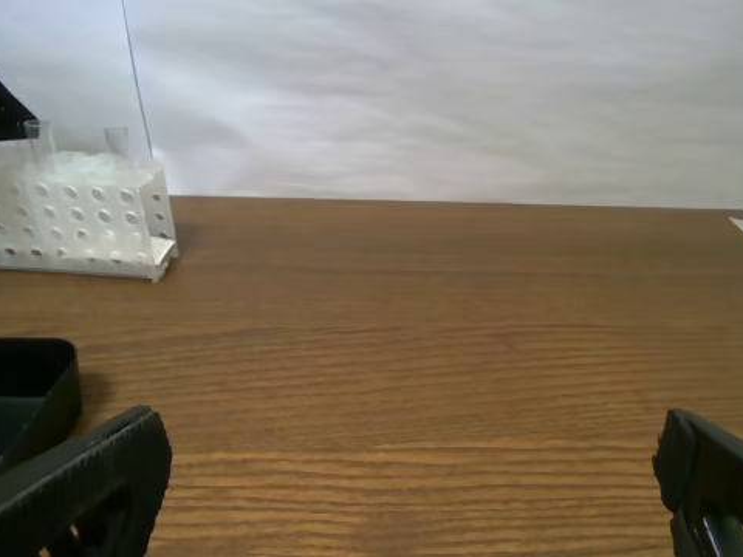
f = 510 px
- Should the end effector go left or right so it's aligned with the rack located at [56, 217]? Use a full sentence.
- To bring the tool in line with the rack located at [56, 217], nudge it left.
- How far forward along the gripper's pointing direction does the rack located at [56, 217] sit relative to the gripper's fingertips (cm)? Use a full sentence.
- Along where the gripper points, the separation between its tips and the rack located at [56, 217] is 28.9 cm.
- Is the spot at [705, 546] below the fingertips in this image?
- Yes.
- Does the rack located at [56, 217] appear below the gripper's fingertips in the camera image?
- No.
